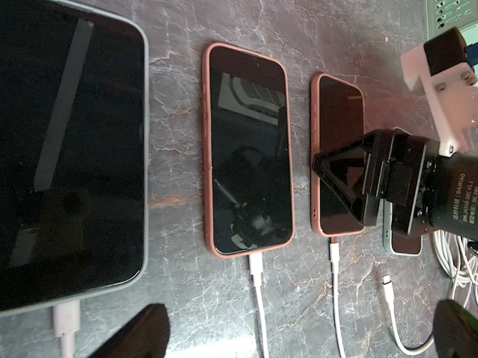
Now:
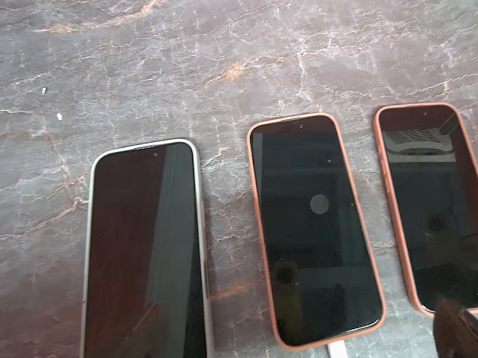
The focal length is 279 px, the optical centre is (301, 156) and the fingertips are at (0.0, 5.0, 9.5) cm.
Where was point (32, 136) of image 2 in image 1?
out of view
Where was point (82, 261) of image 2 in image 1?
out of view
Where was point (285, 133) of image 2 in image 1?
[240, 64]
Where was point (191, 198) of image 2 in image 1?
[135, 94]
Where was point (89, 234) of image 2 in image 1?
out of view
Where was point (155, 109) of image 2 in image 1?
out of view
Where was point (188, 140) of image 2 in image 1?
[137, 26]
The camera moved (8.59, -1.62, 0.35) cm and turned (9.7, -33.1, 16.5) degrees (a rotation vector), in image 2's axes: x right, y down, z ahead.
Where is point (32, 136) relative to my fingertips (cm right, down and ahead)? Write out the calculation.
In image 1: out of view, so can't triangulate
Depth ~ 21.9 cm
Right of the camera = (x - centre x) * depth / focal length = (32 - 301) * 21.9 / 279 = -21.1 cm
Down from the camera = (y - centre y) * depth / focal length = (136 - 156) * 21.9 / 279 = -1.6 cm
From the fingertips = (right, down, depth) - fingertips = (-21.1, -1.6, 21.9) - (0.0, 5.0, 9.5) = (-21.1, -6.6, 12.4) cm
Between the fingers? no
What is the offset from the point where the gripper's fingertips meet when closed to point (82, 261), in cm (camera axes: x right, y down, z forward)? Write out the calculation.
In image 1: out of view, so can't triangulate
Depth ~ 18.9 cm
Right of the camera ~ -14.9 cm
Down from the camera ~ 6.7 cm
From the fingertips = (right, down, depth) - fingertips = (-14.9, 6.7, 18.9) - (0.0, 5.0, 9.5) = (-14.9, 1.7, 9.4) cm
Between the fingers? no
